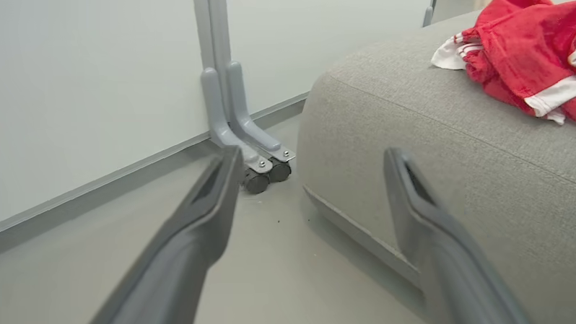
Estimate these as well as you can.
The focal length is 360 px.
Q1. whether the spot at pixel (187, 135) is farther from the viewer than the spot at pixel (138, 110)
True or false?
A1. true

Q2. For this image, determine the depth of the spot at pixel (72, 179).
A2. 0.692 m

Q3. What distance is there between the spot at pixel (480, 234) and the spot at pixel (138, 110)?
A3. 0.642 m

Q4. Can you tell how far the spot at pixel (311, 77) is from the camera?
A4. 1.051 m

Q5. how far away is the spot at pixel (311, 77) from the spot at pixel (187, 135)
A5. 0.423 m

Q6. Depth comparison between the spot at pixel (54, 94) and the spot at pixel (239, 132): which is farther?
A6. the spot at pixel (239, 132)

